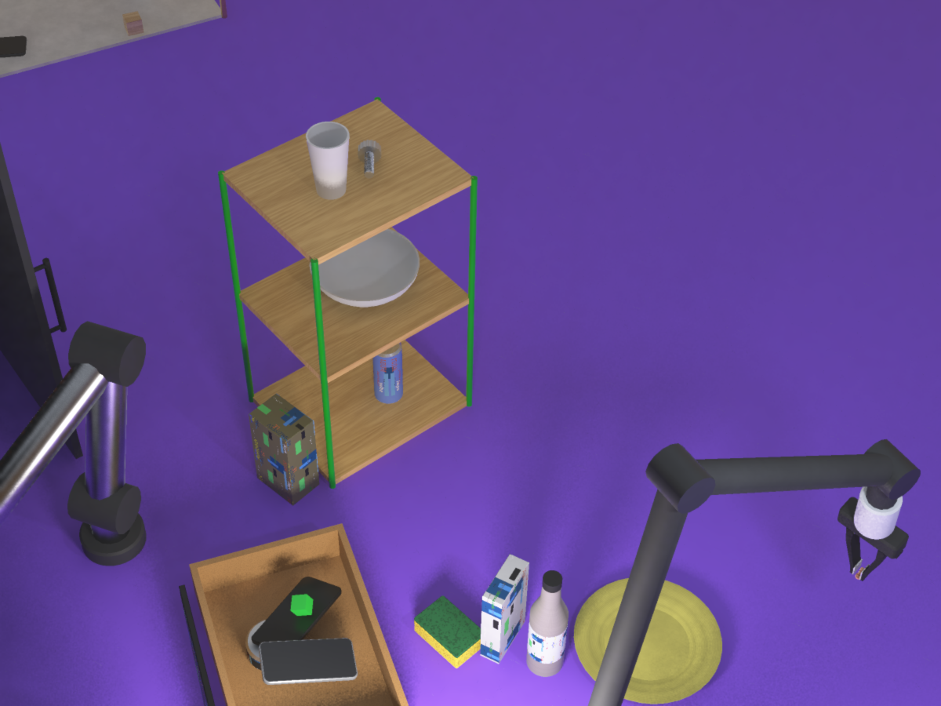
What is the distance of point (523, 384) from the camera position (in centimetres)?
290.3

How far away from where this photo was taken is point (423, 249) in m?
3.154

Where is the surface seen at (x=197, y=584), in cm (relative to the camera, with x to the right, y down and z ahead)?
(-44.2, 37.5, 249.4)

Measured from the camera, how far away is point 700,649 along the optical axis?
2.502 meters

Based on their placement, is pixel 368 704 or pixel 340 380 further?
pixel 340 380

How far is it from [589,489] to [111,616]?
84.7cm

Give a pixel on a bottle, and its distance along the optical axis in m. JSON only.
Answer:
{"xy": [547, 628], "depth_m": 2.372}

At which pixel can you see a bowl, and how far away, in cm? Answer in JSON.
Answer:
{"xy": [371, 271], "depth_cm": 269.6}

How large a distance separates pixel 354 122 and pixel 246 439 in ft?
2.065

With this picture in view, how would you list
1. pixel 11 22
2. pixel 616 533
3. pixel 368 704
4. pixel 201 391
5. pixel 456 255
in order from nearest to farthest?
pixel 368 704
pixel 616 533
pixel 201 391
pixel 456 255
pixel 11 22

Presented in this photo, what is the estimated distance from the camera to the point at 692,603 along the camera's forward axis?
100.59 inches

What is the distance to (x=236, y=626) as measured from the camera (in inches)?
99.44

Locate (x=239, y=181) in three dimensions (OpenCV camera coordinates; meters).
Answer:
(-0.367, -0.272, 2.451)

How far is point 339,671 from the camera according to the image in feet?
7.920

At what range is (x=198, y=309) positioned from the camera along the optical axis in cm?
302.6

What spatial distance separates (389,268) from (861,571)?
971mm

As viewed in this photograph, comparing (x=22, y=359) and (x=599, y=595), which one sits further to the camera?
(x=22, y=359)

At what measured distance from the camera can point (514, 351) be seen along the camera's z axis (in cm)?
296.2

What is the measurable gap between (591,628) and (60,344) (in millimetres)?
1172
